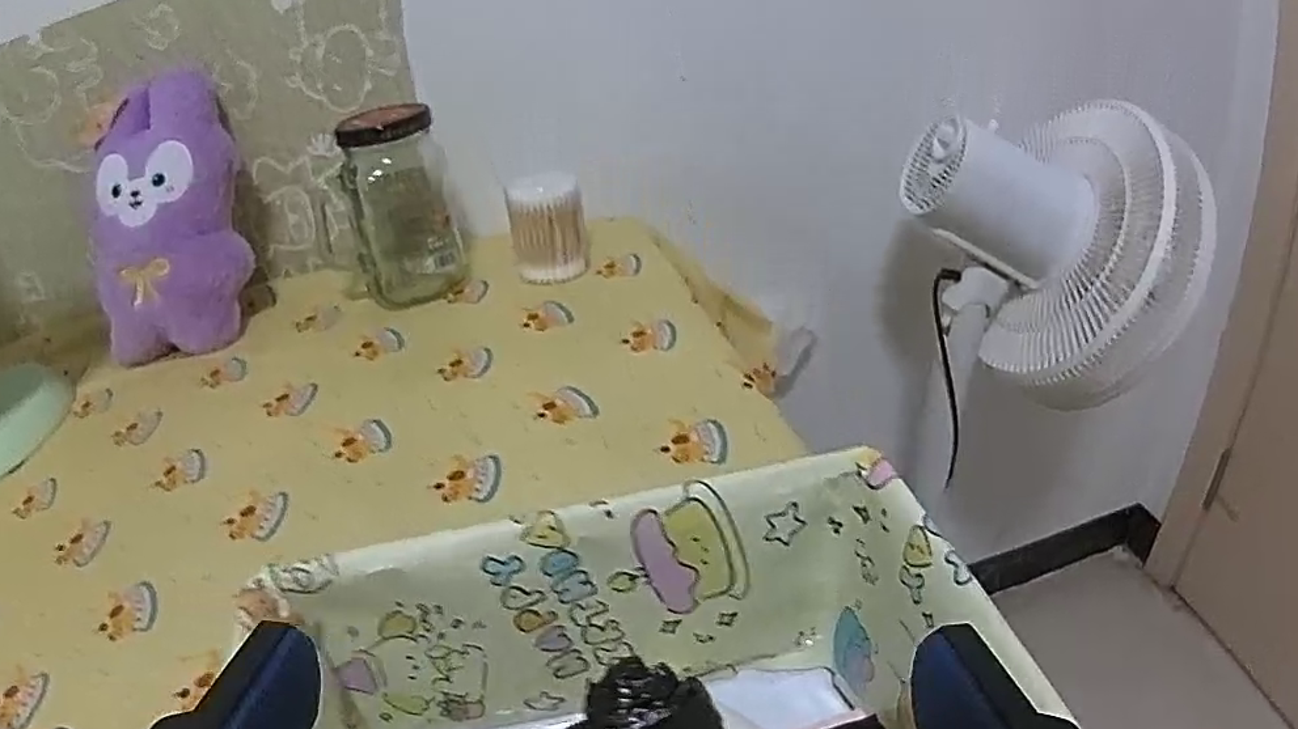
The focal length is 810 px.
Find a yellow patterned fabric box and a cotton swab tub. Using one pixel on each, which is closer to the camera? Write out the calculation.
Yellow patterned fabric box: pixel (621, 564), depth ≈ 23.5 cm
Cotton swab tub: pixel (549, 231), depth ≈ 57.6 cm
Comparison: 23.5 < 57.6
Closer to the camera: yellow patterned fabric box
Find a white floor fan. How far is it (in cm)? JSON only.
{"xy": [1079, 250], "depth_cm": 58.3}
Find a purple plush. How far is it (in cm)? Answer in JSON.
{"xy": [163, 217], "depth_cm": 51.7}
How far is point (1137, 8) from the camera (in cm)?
68.3
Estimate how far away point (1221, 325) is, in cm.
93.6
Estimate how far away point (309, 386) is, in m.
0.50
